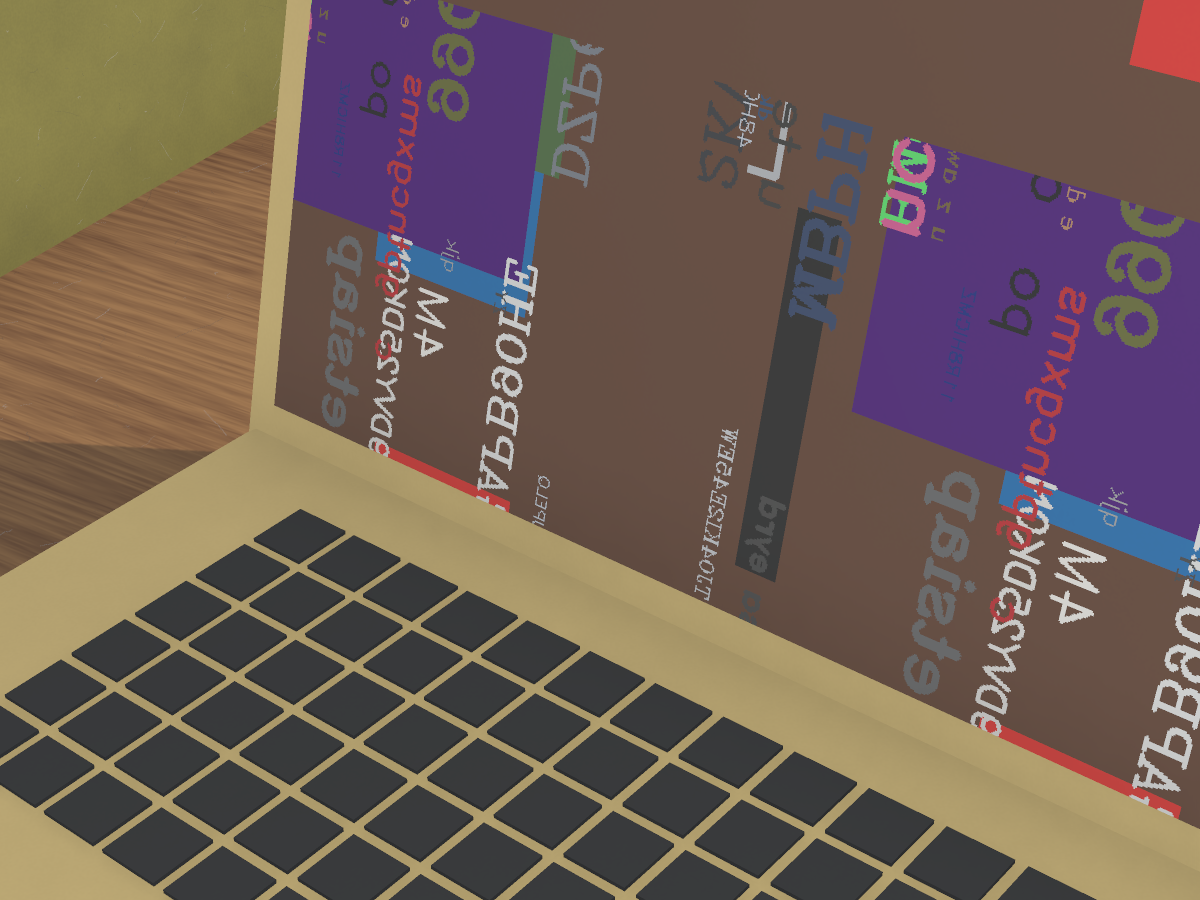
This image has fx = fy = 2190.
Q: Does the gap between the lens and the point at (819, 403) exceed 200 mm?
A. No B. Yes
A: B.
Q: Does the gap between the lens and the point at (273, 664) exceed 200 mm?
A. Yes B. No
A: A.
Q: Does the gap between the lens and the point at (812, 279) exceed 670 mm?
A. No B. Yes
A: A.
